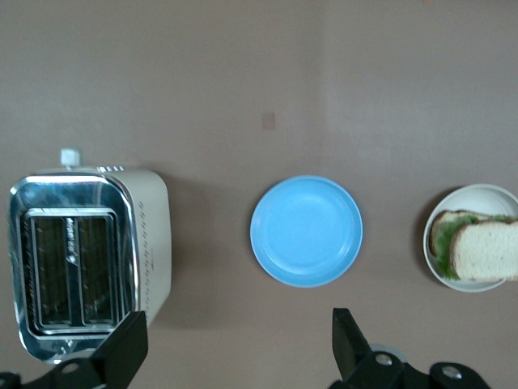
**Question:** Can you tell which is nearer the fingertips, the blue plate seen at <306, 227> or the toaster seen at <91, 227>? Tell me briefly.
**Answer:** It's the toaster that's closer.

